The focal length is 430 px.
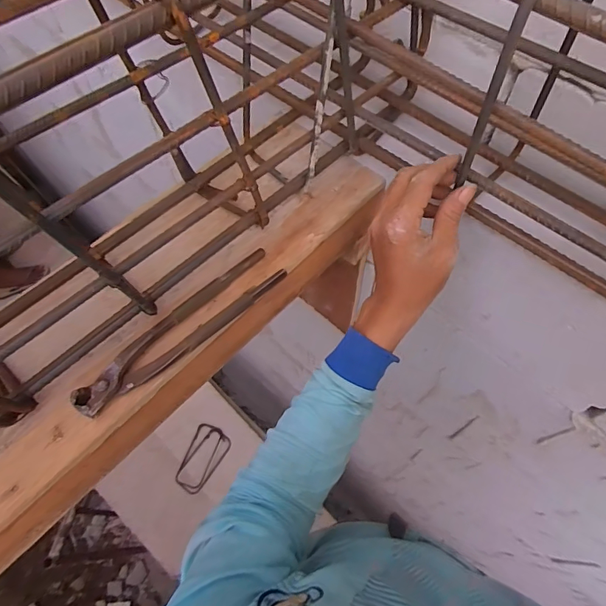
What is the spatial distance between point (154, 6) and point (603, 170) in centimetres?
31.0

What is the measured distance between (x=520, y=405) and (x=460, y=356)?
0.106 meters

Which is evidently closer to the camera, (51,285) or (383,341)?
(383,341)

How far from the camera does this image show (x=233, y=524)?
0.367m

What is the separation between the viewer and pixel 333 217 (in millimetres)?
481

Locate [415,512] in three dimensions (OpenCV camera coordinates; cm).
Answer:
(49.1, 91.3, 189.1)

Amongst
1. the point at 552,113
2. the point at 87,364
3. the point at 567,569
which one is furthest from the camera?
the point at 567,569

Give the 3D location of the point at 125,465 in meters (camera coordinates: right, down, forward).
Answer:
(-0.730, 0.671, 1.819)

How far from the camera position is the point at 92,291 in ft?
1.135

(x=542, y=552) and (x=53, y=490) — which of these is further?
(x=542, y=552)

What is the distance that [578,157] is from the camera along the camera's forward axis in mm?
305

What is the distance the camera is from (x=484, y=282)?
0.510 metres

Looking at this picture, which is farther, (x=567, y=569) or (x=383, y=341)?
(x=567, y=569)

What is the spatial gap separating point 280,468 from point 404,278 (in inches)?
8.18

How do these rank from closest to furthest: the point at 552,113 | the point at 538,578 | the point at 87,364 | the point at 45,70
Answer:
the point at 45,70 → the point at 87,364 → the point at 552,113 → the point at 538,578

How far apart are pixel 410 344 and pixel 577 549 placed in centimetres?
55.3

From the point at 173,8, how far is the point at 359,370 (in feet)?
1.014

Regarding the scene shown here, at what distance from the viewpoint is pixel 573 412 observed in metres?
0.546

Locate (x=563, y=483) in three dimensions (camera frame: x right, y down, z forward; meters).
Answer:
(0.421, 0.291, 0.694)

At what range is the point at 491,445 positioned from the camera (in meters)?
0.792

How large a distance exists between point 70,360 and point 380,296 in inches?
11.02

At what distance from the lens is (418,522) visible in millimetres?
1866

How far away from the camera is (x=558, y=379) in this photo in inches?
20.65
